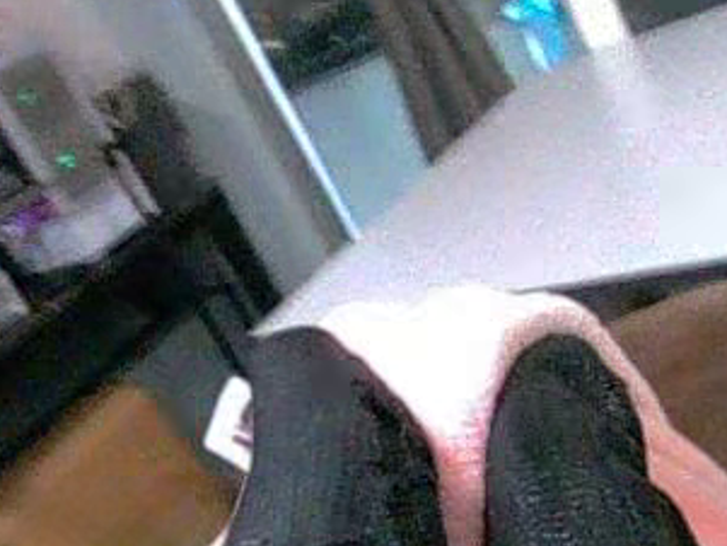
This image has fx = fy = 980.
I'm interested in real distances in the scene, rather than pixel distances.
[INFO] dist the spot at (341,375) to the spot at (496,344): 1.4 centimetres
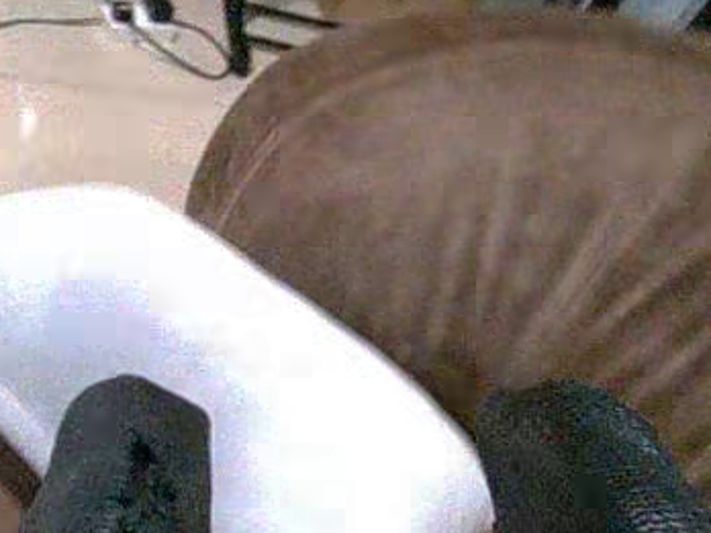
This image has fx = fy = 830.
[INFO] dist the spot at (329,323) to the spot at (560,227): 20.8 centimetres
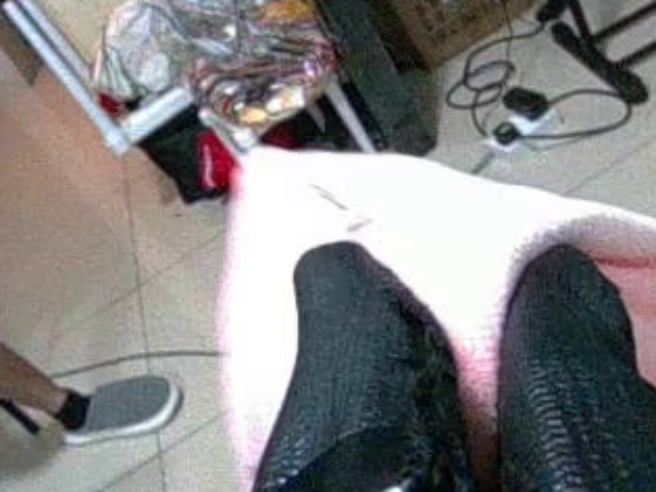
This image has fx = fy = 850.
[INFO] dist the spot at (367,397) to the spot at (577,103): 161.1 centimetres
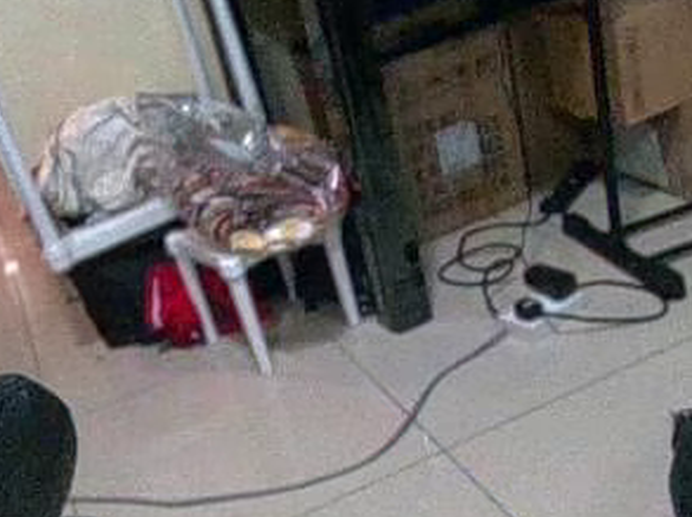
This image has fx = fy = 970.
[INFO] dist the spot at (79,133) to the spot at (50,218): 18.8 centimetres
